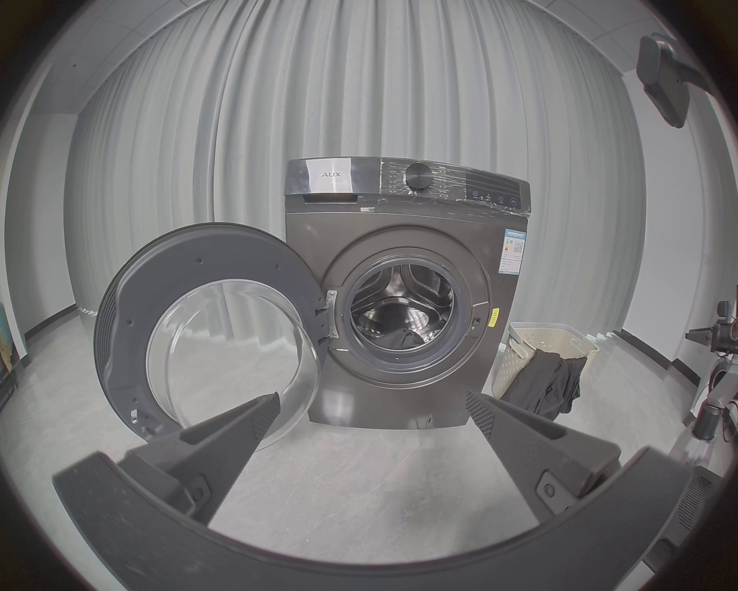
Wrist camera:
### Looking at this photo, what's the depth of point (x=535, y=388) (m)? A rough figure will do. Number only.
0.53

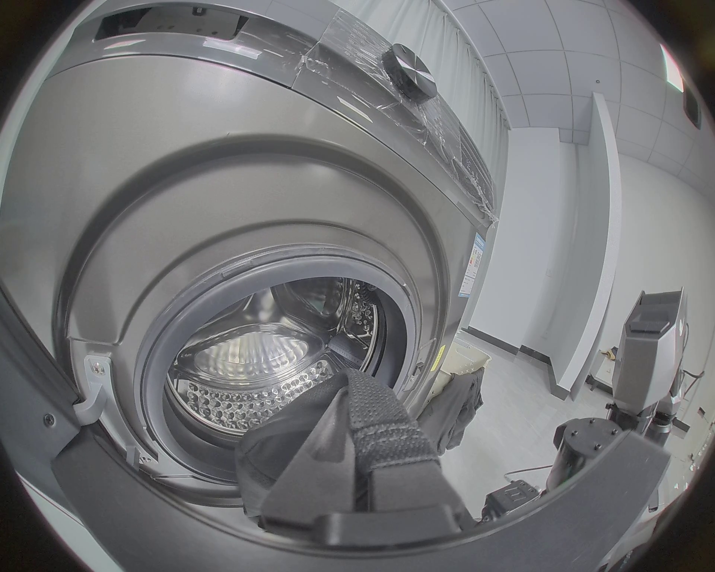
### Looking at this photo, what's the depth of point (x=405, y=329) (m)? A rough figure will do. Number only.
0.24

